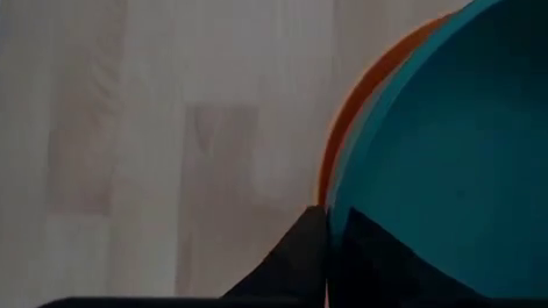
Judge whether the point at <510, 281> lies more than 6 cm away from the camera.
yes

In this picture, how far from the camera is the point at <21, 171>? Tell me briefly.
From where the picture was taken, the point at <21, 171> is about 23.8 cm away.

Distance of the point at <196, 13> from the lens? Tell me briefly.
From the viewpoint of this photo, the point at <196, 13> is 23.1 cm away.

